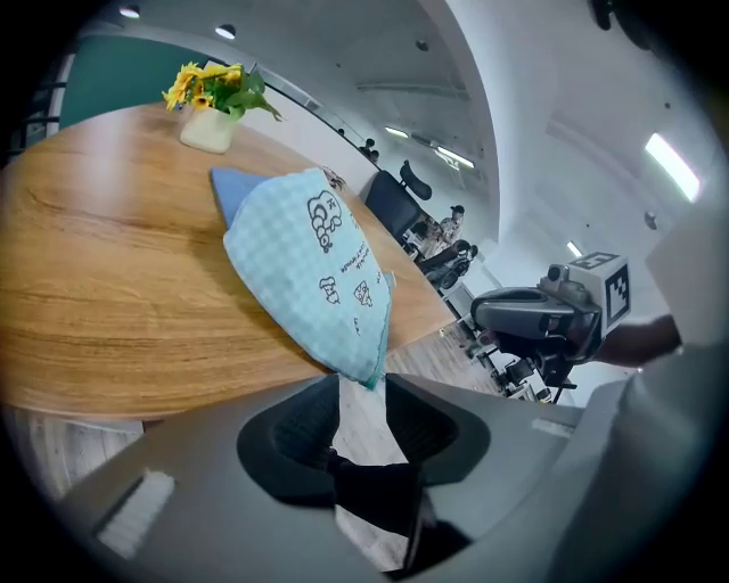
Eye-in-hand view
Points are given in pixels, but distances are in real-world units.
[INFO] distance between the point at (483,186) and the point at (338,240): 525.7 centimetres
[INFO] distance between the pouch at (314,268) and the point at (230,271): 7.4 centimetres
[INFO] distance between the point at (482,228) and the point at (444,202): 130.3 centimetres
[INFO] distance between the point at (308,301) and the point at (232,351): 6.1 centimetres
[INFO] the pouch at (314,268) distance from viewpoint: 12.1 centimetres
